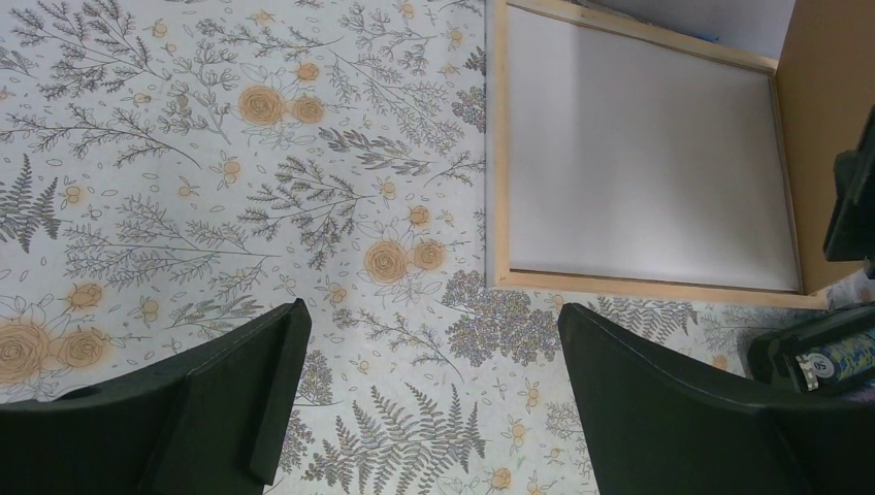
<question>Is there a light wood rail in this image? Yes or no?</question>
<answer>Yes.</answer>
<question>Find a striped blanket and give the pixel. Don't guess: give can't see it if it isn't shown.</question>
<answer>can't see it</answer>
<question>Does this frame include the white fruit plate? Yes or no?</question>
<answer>No.</answer>
